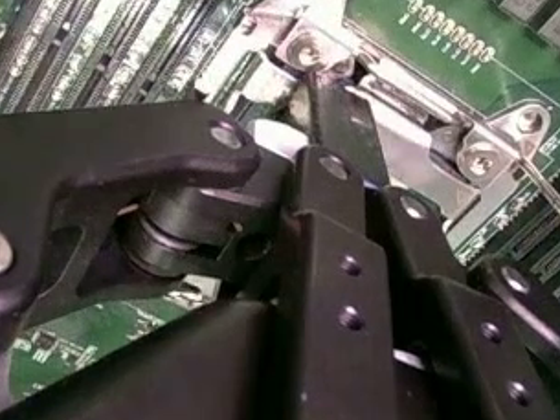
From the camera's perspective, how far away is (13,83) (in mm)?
157

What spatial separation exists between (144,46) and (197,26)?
12 millimetres

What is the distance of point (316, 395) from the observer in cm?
7.2

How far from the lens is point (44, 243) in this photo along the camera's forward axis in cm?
7.9

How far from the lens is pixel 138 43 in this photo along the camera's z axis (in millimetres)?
152

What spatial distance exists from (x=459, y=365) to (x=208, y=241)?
44mm

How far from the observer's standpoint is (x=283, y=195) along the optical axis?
0.12m

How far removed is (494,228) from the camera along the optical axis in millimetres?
180

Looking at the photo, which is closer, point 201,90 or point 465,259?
point 201,90

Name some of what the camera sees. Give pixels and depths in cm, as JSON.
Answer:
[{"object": "board", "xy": [544, 132], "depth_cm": 16.4}]

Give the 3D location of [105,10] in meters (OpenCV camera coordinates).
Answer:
(-0.036, -0.041, 0.148)

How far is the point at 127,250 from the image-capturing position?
0.11 meters

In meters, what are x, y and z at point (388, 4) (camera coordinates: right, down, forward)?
(0.022, -0.043, 0.148)

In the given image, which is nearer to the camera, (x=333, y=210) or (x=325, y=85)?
(x=333, y=210)

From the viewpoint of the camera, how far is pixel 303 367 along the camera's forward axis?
0.07m

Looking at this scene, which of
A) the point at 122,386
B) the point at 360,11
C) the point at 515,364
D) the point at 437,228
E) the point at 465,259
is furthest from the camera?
the point at 465,259
